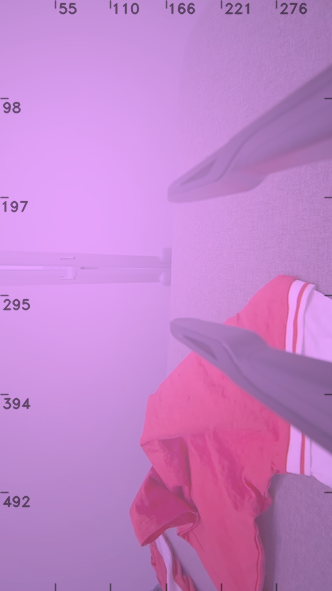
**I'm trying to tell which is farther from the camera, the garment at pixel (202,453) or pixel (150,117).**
Pixel (150,117)

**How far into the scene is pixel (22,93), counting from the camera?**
About 60.2 cm

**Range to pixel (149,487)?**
About 38.1 cm

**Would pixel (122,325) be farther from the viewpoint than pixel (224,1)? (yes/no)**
Yes

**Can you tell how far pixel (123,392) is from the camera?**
About 80.6 cm

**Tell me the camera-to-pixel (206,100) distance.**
About 37.4 cm

